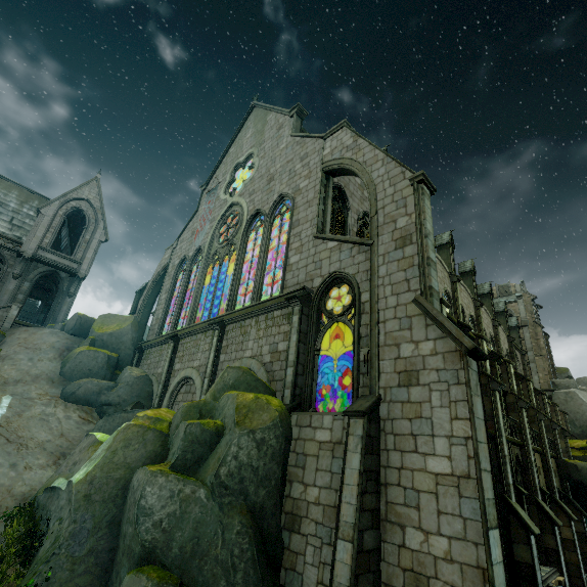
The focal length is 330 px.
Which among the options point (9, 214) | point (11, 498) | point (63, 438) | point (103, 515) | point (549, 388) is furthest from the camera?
point (549, 388)

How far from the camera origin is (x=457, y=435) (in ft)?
25.7

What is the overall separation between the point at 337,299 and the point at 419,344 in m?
6.00

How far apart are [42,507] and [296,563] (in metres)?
8.44

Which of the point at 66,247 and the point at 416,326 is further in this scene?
the point at 66,247

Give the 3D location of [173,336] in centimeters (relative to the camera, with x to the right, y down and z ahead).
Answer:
(-730, 265, 1991)

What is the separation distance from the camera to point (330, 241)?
14.2 metres

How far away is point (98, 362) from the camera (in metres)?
20.2

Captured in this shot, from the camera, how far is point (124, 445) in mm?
10527

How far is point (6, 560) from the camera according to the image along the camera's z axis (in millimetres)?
8795

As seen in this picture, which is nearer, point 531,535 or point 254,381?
point 254,381

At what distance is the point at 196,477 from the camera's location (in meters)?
8.78

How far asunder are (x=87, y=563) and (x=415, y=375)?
9.89 m

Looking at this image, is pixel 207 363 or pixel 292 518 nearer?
pixel 292 518

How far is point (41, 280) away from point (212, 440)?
97.5 feet

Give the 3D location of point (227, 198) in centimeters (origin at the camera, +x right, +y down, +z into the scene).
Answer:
(-481, -692, 2418)

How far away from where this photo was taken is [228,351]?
1597 cm

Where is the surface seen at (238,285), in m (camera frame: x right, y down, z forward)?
(-3.08, -0.43, 18.54)

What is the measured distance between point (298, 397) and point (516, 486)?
51.2 ft

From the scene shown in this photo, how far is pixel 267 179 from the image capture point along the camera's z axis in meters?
20.9

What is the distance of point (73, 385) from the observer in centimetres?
1740

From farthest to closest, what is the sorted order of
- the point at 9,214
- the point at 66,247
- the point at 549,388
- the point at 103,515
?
the point at 549,388 → the point at 66,247 → the point at 9,214 → the point at 103,515

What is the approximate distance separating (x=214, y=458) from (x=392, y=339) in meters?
6.20
